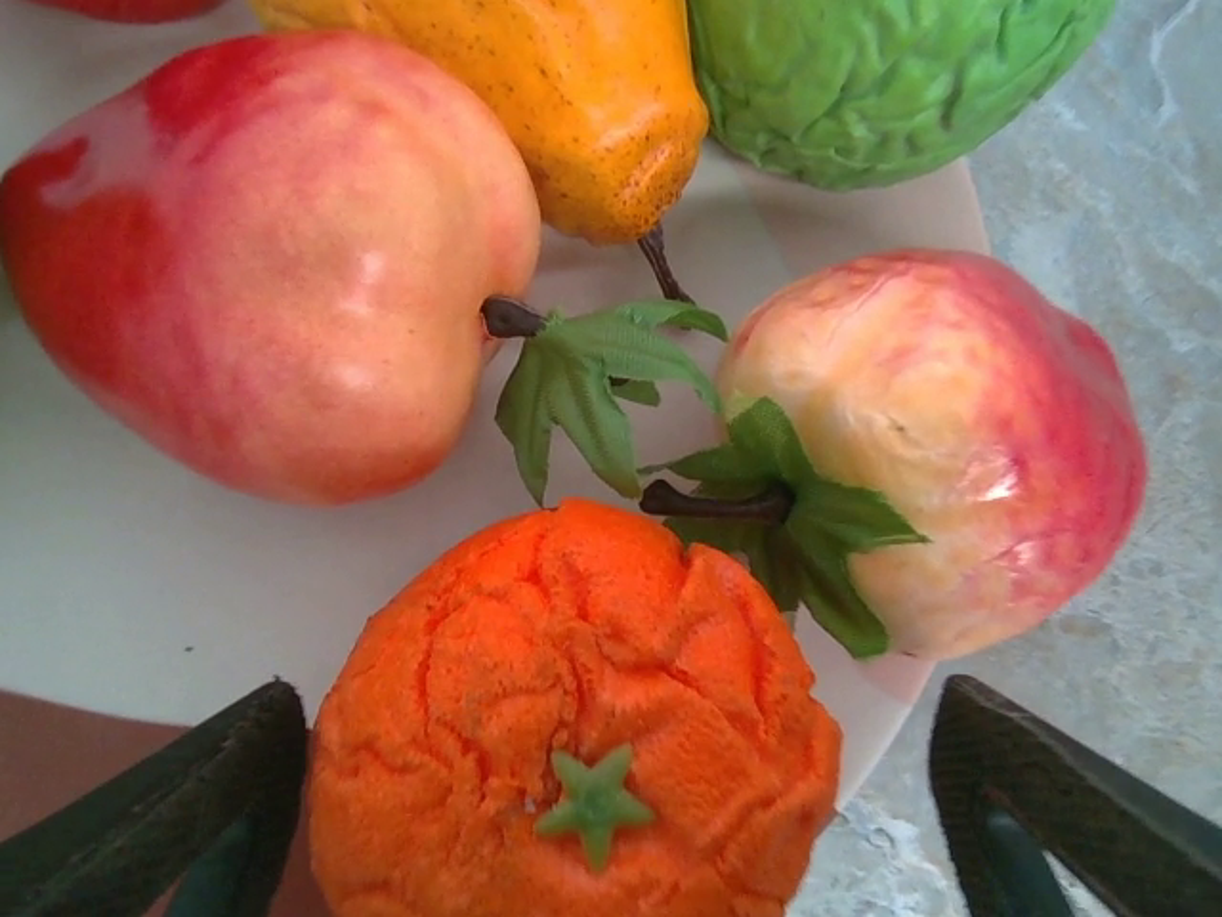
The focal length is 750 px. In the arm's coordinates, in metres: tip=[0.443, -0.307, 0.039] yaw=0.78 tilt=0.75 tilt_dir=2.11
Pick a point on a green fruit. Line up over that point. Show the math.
Green fruit: pixel (879, 77)
Spot straight below the gripper: (619, 719)
Gap right in the image: about 0.033 m
Gap up in the image: about 0.085 m
Image right, in the arm's axes = (cos(yaw), sin(yaw)) = (cos(0.78), sin(0.78)) = (0.711, 0.703)
Image up, in the arm's axes = (-sin(yaw), cos(yaw)) = (-0.703, 0.711)
Move = gap right * image right + gap up * image up = 0.033 * (0.711, 0.703) + 0.085 * (-0.703, 0.711) = (-0.036, 0.084) m
New position = tip + move = (0.443, -0.307) + (-0.036, 0.084) = (0.407, -0.223) m
Distance to move = sqrt((-0.036)^2 + 0.084^2) = 0.091 m
Lined up to begin with (within 0.02 m)? 0.091 >= 0.02, so no
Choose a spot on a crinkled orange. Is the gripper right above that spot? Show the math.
Crinkled orange: pixel (573, 726)
Spot straight below the gripper: (619, 719)
Gap right in the image: about -0.009 m
Gap up in the image: about 0.002 m
Image right, in the arm's axes = (cos(yaw), sin(yaw)) = (cos(0.78), sin(0.78)) = (0.711, 0.703)
Image up, in the arm's axes = (-sin(yaw), cos(yaw)) = (-0.703, 0.711)
Move = gap right * image right + gap up * image up = -0.009 * (0.711, 0.703) + 0.002 * (-0.703, 0.711) = (-0.008, -0.005) m
New position = tip + move = (0.443, -0.307) + (-0.008, -0.005) = (0.435, -0.312) m
Distance to move = sqrt((-0.008)^2 + (-0.005)^2) = 0.009 m
Lined up (within 0.02 m)? 0.009 < 0.02, so yes
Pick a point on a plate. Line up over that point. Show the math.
Plate: pixel (115, 612)
Spot straight below the gripper: (619, 719)
Gap right in the image: about -0.070 m
Gap up in the image: about 0.014 m
Image right, in the arm's axes = (cos(yaw), sin(yaw)) = (cos(0.78), sin(0.78)) = (0.711, 0.703)
Image up, in the arm's axes = (-sin(yaw), cos(yaw)) = (-0.703, 0.711)
Move = gap right * image right + gap up * image up = -0.070 * (0.711, 0.703) + 0.014 * (-0.703, 0.711) = (-0.060, -0.039) m
New position = tip + move = (0.443, -0.307) + (-0.060, -0.039) = (0.383, -0.346) m
Distance to move = sqrt((-0.060)^2 + (-0.039)^2) = 0.072 m
Lined up to begin with (within 0.02 m)? 0.072 >= 0.02, so no
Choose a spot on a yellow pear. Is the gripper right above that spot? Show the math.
Yellow pear: pixel (554, 96)
Spot straight below the gripper: (619, 719)
Gap right in the image: about -0.010 m
Gap up in the image: about 0.083 m
Image right, in the arm's axes = (cos(yaw), sin(yaw)) = (cos(0.78), sin(0.78)) = (0.711, 0.703)
Image up, in the arm's axes = (-sin(yaw), cos(yaw)) = (-0.703, 0.711)
Move = gap right * image right + gap up * image up = -0.010 * (0.711, 0.703) + 0.083 * (-0.703, 0.711) = (-0.065, 0.052) m
New position = tip + move = (0.443, -0.307) + (-0.065, 0.052) = (0.378, -0.255) m
Distance to move = sqrt((-0.065)^2 + 0.052^2) = 0.083 m
Lined up (within 0.02 m)? 0.083 >= 0.02, so no
